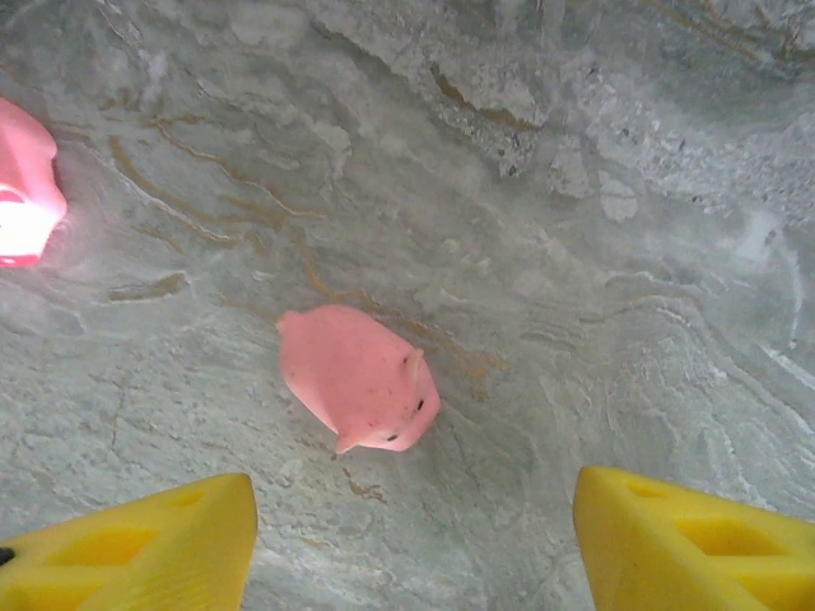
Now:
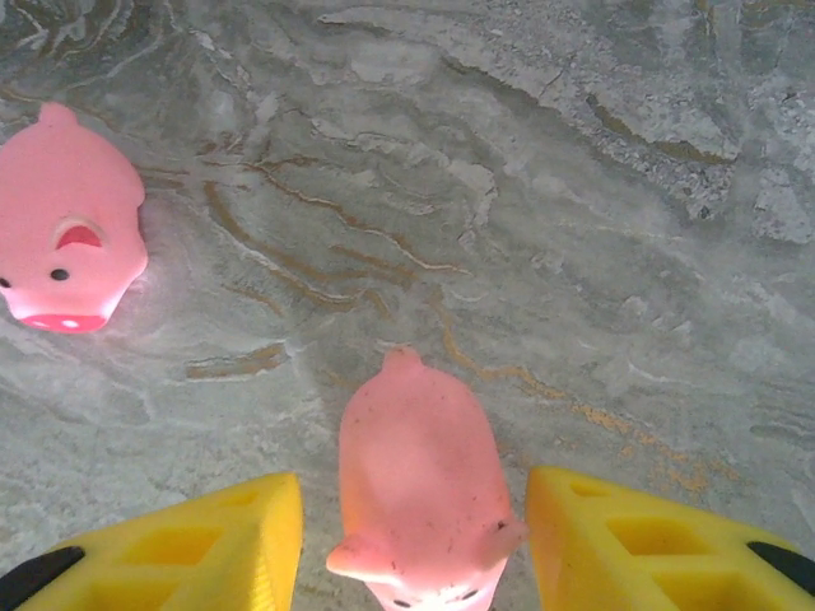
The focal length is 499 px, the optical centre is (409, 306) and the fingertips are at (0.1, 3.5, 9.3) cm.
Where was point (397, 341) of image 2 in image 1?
[270, 272]
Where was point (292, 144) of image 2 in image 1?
[182, 103]
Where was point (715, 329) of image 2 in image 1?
[506, 263]
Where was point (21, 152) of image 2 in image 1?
out of view
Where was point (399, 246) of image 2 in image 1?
[272, 195]
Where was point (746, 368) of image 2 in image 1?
[524, 292]
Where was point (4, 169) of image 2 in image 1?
out of view
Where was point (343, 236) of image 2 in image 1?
[227, 186]
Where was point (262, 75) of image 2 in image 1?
[152, 33]
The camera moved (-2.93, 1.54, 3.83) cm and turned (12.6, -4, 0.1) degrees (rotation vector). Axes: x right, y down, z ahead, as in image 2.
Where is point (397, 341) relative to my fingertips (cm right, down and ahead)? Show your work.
Match in image 1: (270, 272)
Lens distortion: small
Without the rotation = (270, 272) rotated by (-12.6, 4, -0.1) degrees = (306, 382)
Parallax in x = 306 - 397 = -91 px
Pixels from centre = 306 - 409 = -103 px
Depth = (focal length * move right - pixels from centre * move ahead) / parallax = (499 * (-2.93) - (-103) * 3.83) / (-91) = (-1462.07 - (-394.49)) / (-91) = -1067.58 / (-91) = 11.7 cm
Right of the camera = (x - centre x) * depth / focal length = (397 - 409) * 11.7 / 499 = -0.3 cm
Down from the camera = (y - centre y) * depth / focal length = (341 - 306) * 11.7 / 499 = 0.8 cm
From the fingertips = (right, down, depth) - fingertips = (-0.3, 0.8, 11.7) - (0.1, 3.5, 9.3) = (-0.4, -2.7, 2.4) cm
Would closing now pinch that exact spot? no
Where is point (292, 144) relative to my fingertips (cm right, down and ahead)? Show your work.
Match in image 1: (182, 103)
Lens distortion: small
Without the rotation = (182, 103) rotated by (-12.6, 4, -0.1) degrees = (235, 226)
Parallax in y = 226 - 144 = 82 px
Pixels from centre = 226 - 306 = -80 px
Depth = (focal length * move down - pixels from centre * move ahead) / parallax = (499 * 1.54 - (-80) * 3.83) / 82 = (768.46 - (-306.4)) / 82 = 1074.86 / 82 = 13.1 cm
Right of the camera = (x - centre x) * depth / focal length = (292 - 409) * 13.1 / 499 = -3.1 cm
Down from the camera = (y - centre y) * depth / focal length = (144 - 306) * 13.1 / 499 = -4.3 cm
From the fingertips = (right, down, depth) - fingertips = (-3.1, -4.3, 13.1) - (0.1, 3.5, 9.3) = (-3.2, -7.8, 3.8) cm
Would closing now pinch that exact spot? no
